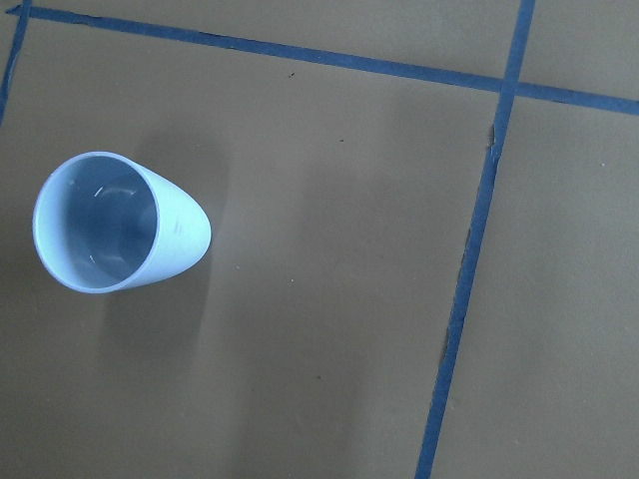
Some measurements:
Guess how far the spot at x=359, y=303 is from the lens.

337 mm.

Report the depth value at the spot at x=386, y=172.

338 mm.

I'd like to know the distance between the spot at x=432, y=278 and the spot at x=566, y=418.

129 mm.

